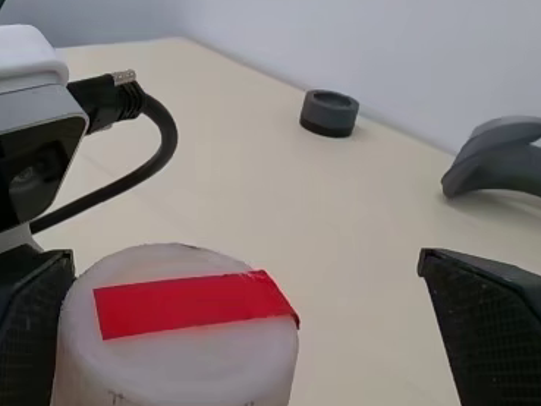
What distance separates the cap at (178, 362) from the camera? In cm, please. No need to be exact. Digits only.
9
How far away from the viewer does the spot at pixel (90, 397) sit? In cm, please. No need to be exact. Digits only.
9
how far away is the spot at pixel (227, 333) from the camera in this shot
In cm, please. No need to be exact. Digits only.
10
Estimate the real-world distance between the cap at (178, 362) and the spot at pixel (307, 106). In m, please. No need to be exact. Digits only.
0.65
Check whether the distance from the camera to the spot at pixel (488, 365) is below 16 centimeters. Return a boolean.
true
